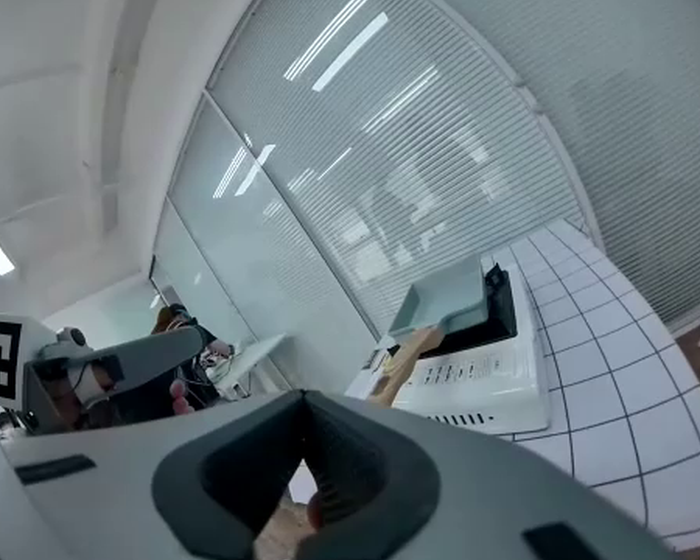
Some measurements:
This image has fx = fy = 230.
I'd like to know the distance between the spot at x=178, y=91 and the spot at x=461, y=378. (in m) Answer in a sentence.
That's roughly 2.081 m.
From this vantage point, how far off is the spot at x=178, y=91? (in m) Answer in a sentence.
The depth is 1.084 m.
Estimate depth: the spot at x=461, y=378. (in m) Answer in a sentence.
It's about 0.282 m away.
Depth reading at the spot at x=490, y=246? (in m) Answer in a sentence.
I'd estimate 0.838 m.
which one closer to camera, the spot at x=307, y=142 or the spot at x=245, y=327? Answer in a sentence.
I'd say the spot at x=307, y=142.
